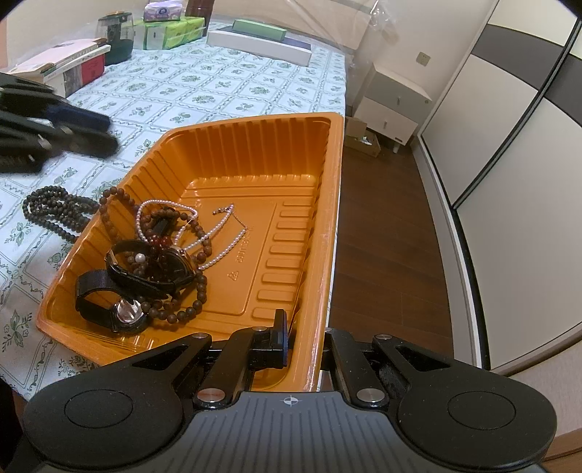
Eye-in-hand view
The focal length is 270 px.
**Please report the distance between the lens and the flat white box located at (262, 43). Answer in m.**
0.672

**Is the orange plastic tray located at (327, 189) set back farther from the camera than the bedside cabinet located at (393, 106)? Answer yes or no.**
No

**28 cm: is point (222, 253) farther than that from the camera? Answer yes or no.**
No

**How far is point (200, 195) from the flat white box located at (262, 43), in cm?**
71.7

